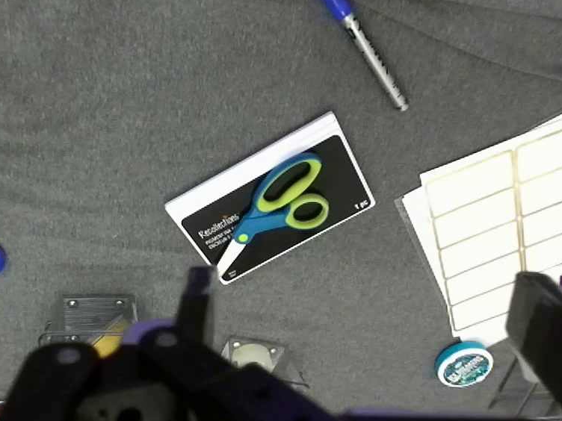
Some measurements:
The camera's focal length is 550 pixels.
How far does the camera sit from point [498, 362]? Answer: Along the camera's viewing axis, point [498, 362] is 0.820 m out.
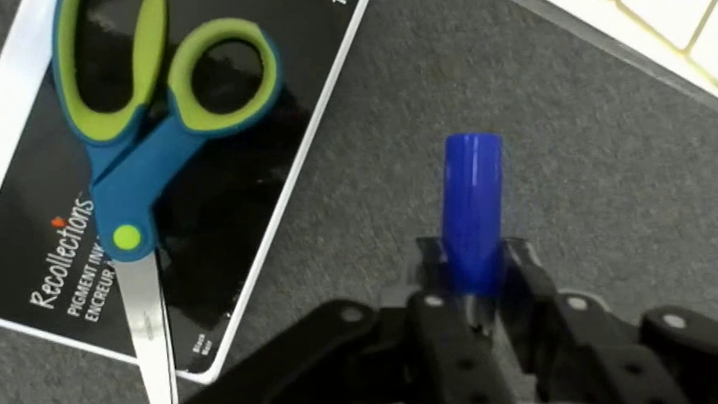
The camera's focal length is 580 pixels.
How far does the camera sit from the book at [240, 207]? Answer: Along the camera's viewing axis, the book at [240, 207] is 0.245 m out.
